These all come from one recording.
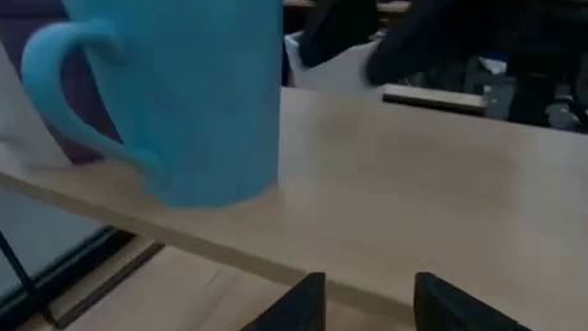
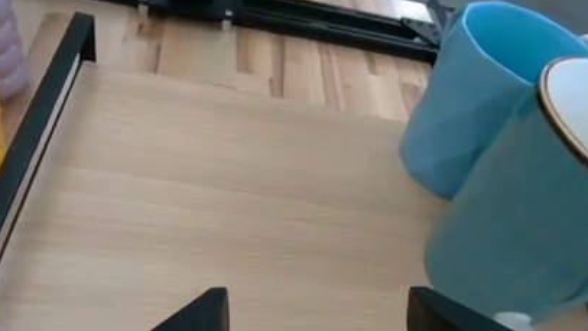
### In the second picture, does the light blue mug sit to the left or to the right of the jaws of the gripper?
right

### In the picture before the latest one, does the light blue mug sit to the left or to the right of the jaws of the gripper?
left

